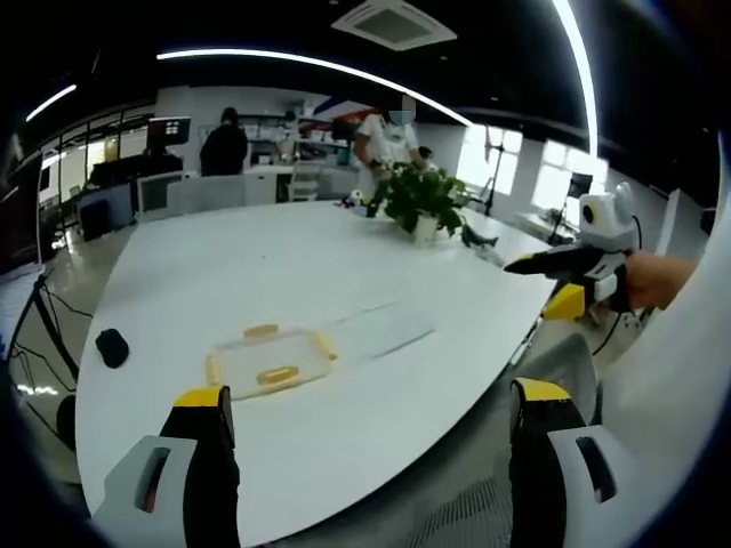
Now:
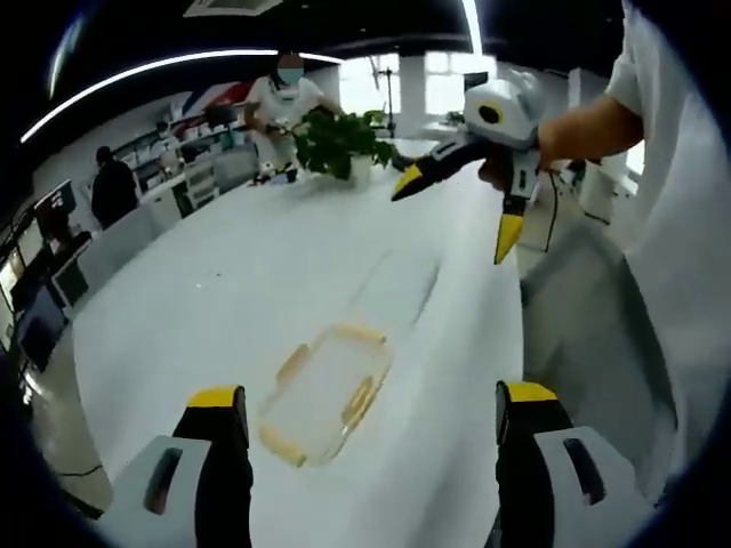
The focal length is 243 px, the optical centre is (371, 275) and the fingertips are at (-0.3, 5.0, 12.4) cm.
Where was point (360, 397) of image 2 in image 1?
[277, 374]
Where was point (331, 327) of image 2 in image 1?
[309, 330]
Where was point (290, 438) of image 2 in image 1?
[222, 372]
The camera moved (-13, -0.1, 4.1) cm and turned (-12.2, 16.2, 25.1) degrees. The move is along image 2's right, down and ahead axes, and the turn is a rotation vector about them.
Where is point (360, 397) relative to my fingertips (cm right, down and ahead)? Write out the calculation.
Same point in image 1: (277, 374)
Lens distortion: large, but it has little effect on this depth
With the camera's turn undone = (277, 374) rotated by (12.2, -16.2, -25.1) degrees = (246, 374)
Parallax in x = 246 - 360 = -114 px
Pixels from centre = 246 - 371 = -125 px
Depth = (focal length · move right - pixels from centre · move ahead) / parallax = (243 · (-13) - (-125) · 4.1) / (-114) = (-3159 - (-512.5)) / (-114) = -2646.5 / (-114) = 23.2 cm
Right of the camera ≈ -1.2 cm
Down from the camera ≈ 12.9 cm
Offset = (right, down, depth) - fingertips = (-1.2, 12.9, 23.2) - (-0.3, 5.0, 12.4) = (-0.9, 7.9, 10.8) cm
Between the fingers? no
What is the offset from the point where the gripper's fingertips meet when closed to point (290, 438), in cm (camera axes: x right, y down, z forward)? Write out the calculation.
Same point in image 1: (222, 372)
Lens distortion: too large to triangulate
Depth by eye ≈ 21.7 cm
Right of the camera ≈ -9.1 cm
Down from the camera ≈ 18.3 cm
Offset = (right, down, depth) - fingertips = (-9.1, 18.3, 21.7) - (-0.3, 5.0, 12.4) = (-8.8, 13.3, 9.3) cm
Between the fingers? no
